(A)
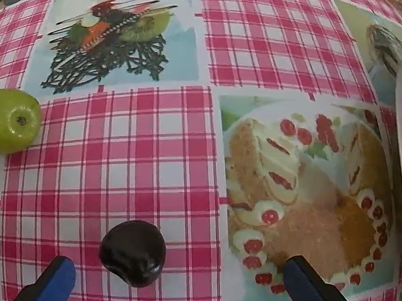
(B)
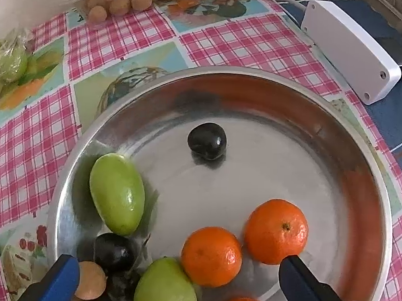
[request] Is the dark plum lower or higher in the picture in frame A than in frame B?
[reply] lower
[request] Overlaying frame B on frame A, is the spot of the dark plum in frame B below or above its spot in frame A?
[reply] above
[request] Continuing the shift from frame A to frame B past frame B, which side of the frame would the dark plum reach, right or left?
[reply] right
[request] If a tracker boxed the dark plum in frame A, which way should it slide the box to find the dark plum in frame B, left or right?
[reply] right
